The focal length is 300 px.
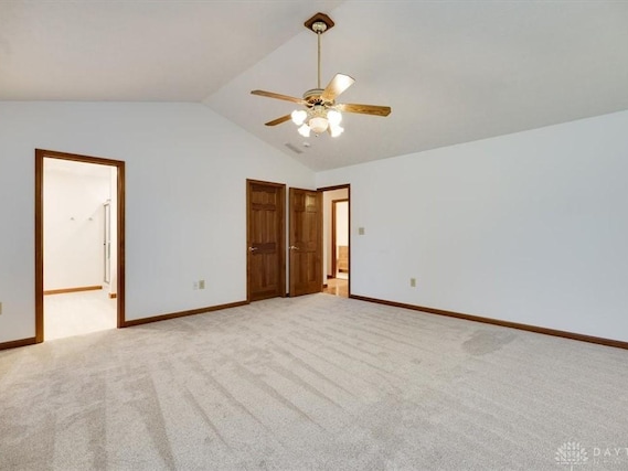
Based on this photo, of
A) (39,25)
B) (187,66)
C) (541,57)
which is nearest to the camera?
(39,25)

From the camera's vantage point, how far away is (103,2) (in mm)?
2051

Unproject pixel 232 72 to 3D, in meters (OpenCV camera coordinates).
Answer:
(-0.97, -1.95, 3.66)

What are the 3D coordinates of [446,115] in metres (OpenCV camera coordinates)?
(1.66, -1.50, 3.73)

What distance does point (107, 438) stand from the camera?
183 centimetres

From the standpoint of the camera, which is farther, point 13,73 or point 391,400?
point 13,73

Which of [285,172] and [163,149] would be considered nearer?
[163,149]

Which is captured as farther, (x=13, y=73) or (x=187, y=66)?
(x=187, y=66)

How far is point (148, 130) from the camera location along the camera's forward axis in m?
4.22

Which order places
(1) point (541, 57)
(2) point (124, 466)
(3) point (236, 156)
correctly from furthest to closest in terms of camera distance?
(3) point (236, 156)
(1) point (541, 57)
(2) point (124, 466)

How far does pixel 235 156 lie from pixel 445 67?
3370 millimetres

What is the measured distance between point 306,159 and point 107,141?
3.14 metres

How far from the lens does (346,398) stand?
7.24ft

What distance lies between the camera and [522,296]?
147 inches

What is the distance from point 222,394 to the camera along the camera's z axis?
2.30 metres

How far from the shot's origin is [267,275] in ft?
18.6

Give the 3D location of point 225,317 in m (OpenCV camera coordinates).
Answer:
(-1.27, 1.18, 4.43)

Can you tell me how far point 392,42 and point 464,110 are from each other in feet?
4.37

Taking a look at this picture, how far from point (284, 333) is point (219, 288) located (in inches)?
68.2

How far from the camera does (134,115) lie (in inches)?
161

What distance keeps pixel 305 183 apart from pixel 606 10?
15.4ft

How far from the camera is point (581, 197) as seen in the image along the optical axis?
3308 mm

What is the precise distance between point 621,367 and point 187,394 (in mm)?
3735
